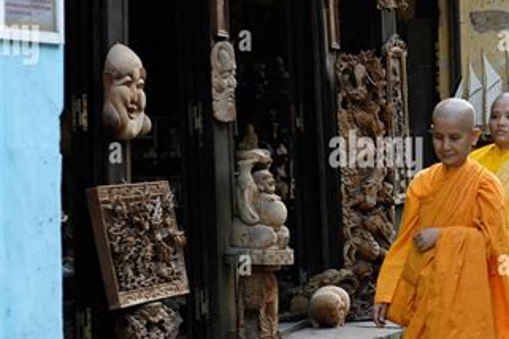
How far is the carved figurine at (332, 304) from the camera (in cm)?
1049.2
